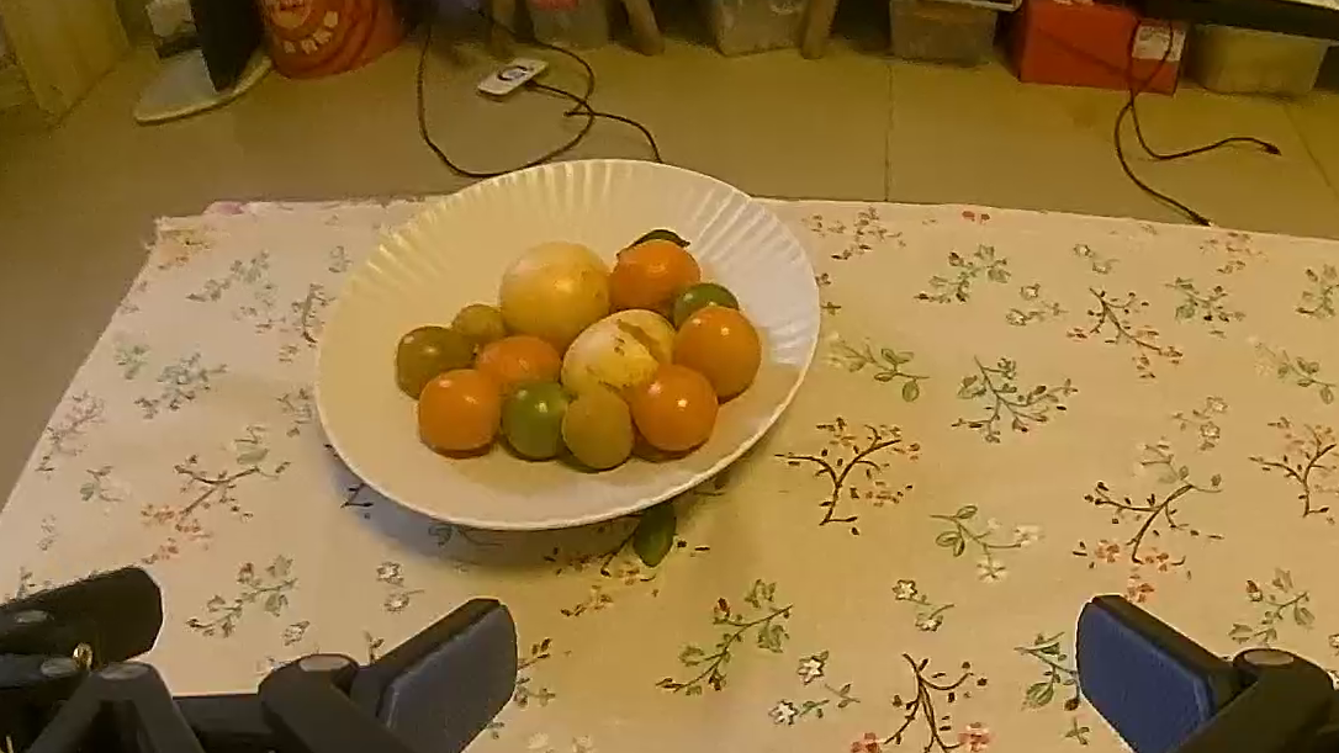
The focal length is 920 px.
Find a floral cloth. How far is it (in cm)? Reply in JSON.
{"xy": [1266, 439], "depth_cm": 36.0}
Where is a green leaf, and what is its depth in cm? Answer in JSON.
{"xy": [656, 550], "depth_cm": 33.6}
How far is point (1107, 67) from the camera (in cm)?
111.7
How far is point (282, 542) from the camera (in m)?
0.33
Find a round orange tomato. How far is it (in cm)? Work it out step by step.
Location: (677, 406)
Endpoints: (645, 439), (708, 381)
Size in the image = √((708 − 645)² + (439 − 381)²) = 86 px
Actual size ≈ 3.0 cm
Distance = focal length × actual size ÷ size in the image = 920 × 3.0 ÷ 86 = 32.1 cm
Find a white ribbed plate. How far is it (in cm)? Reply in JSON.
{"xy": [450, 255], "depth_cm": 40.0}
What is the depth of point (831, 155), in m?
1.04
